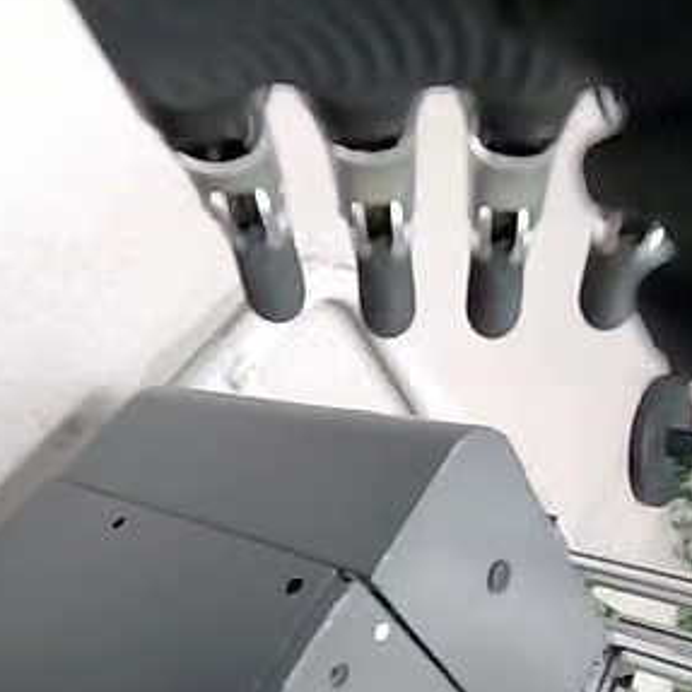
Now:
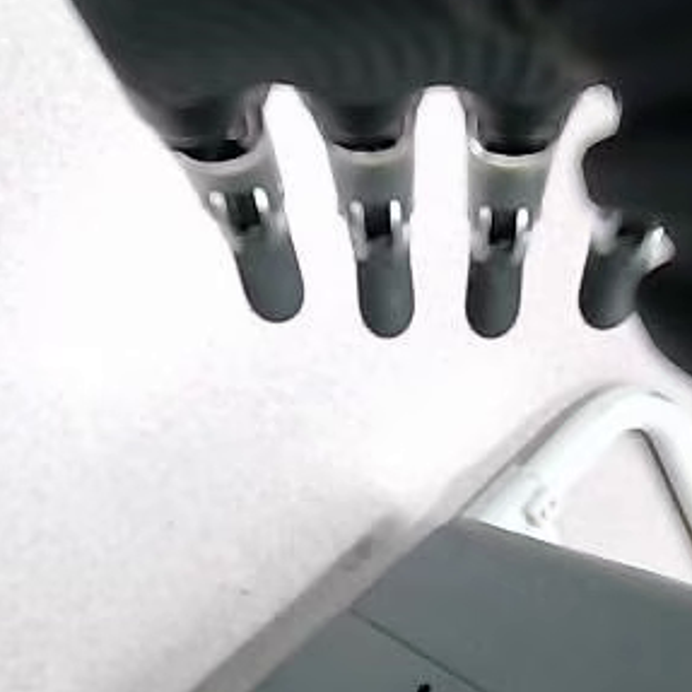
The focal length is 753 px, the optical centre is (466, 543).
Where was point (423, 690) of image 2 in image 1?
[118, 523]
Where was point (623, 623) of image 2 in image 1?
[273, 441]
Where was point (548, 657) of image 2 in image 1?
[216, 476]
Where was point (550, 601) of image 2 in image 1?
[222, 436]
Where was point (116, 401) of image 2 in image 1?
out of view
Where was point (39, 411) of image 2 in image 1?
out of view
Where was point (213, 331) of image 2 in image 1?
out of view
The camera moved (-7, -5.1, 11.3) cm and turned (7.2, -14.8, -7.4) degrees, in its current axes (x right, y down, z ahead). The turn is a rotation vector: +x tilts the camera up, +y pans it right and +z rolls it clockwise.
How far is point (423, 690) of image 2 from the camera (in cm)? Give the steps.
In image 1: (118, 523)
Lens distortion: small
Corrected for the turn = (118, 523) rotated by (-7.2, 14.8, 7.4) degrees = (332, 587)
Disparity in y = 587 - 690 = -103 px
Pixels from centre = 587 - 543 = 44 px
Depth = (focal length * move down - pixels from centre * move ahead) / disparity = (753 * (-5.1) - 44 * 11.3) / (-103) = (-3840.3 - 497.2) / (-103) = -4337.5 / (-103) = 42.1 cm
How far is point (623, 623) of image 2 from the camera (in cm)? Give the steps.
In image 1: (273, 441)
Lens distortion: small
Corrected for the turn = (273, 441) rotated by (-7.2, 14.8, 7.4) degrees = (480, 527)
Disparity in x = 480 - 623 = -143 px
Pixels from centre = 480 - 466 = 14 px
Depth = (focal length * move right - pixels from centre * move ahead) / disparity = (753 * (-7) - 14 * 11.3) / (-143) = (-5271 - 158.2) / (-143) = -5429.2 / (-143) = 38.0 cm
